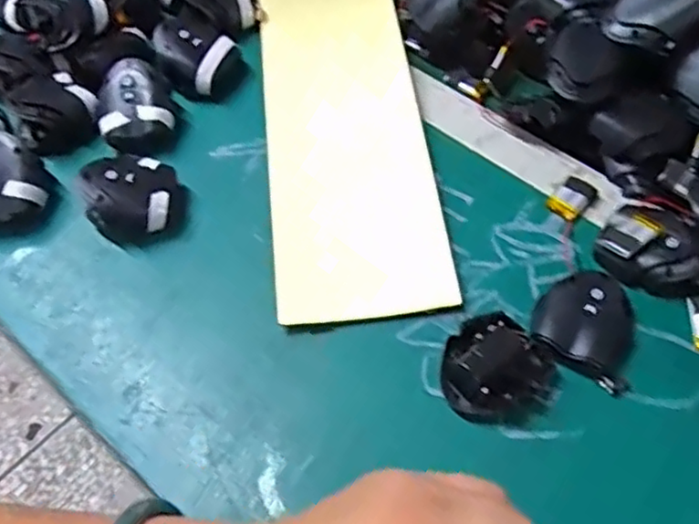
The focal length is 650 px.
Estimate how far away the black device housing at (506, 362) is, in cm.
35.8
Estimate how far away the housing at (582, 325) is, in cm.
37.0
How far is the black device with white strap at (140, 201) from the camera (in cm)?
42.9
